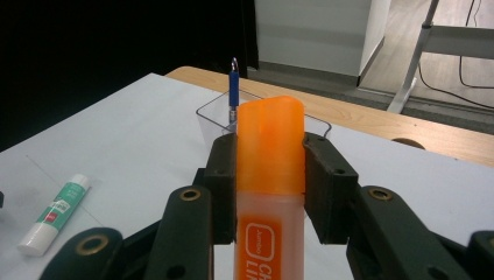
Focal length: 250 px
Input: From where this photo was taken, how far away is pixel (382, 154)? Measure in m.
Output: 0.325
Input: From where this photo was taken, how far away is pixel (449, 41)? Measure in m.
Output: 1.291
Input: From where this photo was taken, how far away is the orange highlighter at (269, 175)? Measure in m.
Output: 0.090
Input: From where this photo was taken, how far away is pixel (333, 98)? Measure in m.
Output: 1.569
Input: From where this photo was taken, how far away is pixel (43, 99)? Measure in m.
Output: 0.785
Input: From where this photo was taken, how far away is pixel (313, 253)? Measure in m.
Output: 0.239
